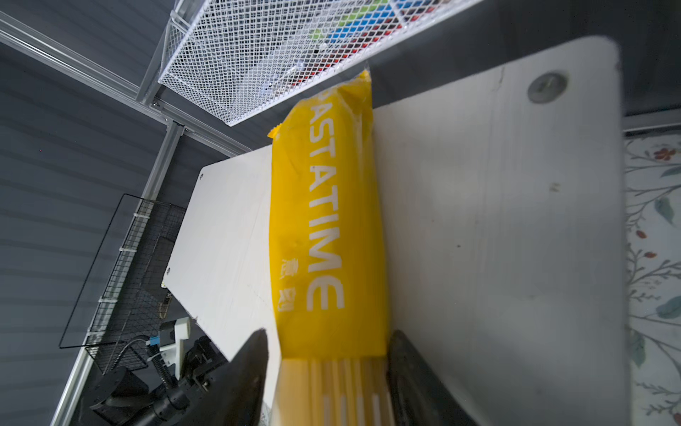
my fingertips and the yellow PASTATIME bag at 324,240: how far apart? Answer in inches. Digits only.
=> 1.5
